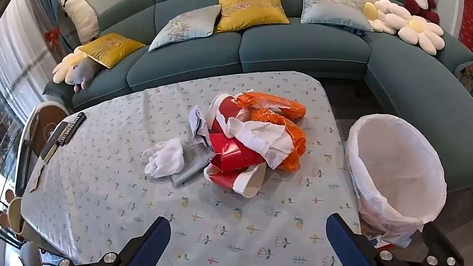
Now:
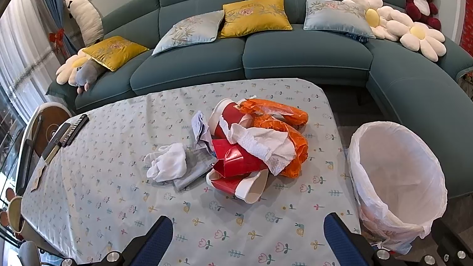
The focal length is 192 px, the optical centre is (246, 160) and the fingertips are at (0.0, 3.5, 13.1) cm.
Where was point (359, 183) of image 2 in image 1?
[358, 176]
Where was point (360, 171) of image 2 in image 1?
[359, 165]
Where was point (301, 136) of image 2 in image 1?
[299, 129]
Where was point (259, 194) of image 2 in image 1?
[257, 188]
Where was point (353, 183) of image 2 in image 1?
[352, 176]
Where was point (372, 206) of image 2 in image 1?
[371, 200]
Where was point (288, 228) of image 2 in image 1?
[287, 222]
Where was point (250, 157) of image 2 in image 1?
[247, 151]
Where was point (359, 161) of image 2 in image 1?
[357, 154]
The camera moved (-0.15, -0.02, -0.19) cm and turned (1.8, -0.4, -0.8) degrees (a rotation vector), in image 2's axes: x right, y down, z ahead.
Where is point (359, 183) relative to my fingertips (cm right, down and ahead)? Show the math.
Same point in image 1: (358, 176)
Lens distortion: too large to triangulate
Depth ≈ 27.5 cm
Right of the camera ≈ 18.6 cm
Down from the camera ≈ 3.8 cm
Offset = (right, down, depth) - fingertips = (18.6, 3.8, 27.5) - (0.0, 3.5, 13.1) = (18.6, 0.3, 14.4) cm
Between the fingers? no
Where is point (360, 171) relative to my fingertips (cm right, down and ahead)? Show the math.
Same point in image 1: (359, 165)
Lens distortion: too large to triangulate
Depth ≈ 27.5 cm
Right of the camera ≈ 18.8 cm
Down from the camera ≈ 1.9 cm
Offset = (right, down, depth) - fingertips = (18.8, 1.9, 27.5) - (0.0, 3.5, 13.1) = (18.8, -1.6, 14.4) cm
Between the fingers? no
